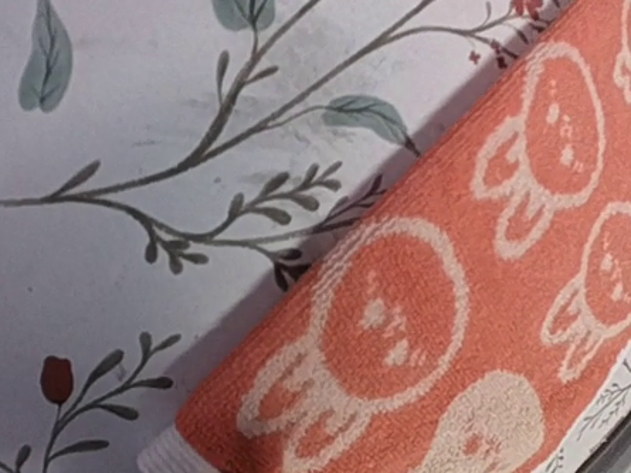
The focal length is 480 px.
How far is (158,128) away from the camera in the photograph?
0.092 meters

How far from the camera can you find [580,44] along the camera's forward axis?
0.131 m

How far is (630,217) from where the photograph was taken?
0.154 m

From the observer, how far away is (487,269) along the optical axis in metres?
0.125

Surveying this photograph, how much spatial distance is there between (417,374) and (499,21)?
3.96 inches

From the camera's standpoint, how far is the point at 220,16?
94 mm

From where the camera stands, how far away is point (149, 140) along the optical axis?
0.300 feet

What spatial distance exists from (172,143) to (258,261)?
1.23 inches

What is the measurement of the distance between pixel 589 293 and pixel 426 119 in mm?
87

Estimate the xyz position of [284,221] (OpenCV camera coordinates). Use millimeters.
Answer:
(-7, -3, 105)

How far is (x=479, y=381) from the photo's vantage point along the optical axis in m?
0.130

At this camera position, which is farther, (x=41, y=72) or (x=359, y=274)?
(x=359, y=274)

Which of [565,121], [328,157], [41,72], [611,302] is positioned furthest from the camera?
[611,302]

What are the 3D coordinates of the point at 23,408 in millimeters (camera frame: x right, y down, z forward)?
(-63, 37, 87)

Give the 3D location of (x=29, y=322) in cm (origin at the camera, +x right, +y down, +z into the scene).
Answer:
(-5.8, 1.7, 8.6)

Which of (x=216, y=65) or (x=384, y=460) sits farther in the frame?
(x=384, y=460)

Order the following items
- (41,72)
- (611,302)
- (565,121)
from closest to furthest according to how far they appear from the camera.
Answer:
1. (41,72)
2. (565,121)
3. (611,302)

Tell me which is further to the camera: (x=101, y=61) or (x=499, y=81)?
(x=499, y=81)

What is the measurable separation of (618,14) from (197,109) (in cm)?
15.1

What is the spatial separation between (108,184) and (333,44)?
2.30 inches

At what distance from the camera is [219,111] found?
3.79 inches

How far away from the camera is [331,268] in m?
0.106

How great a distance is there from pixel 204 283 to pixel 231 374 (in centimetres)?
2.0
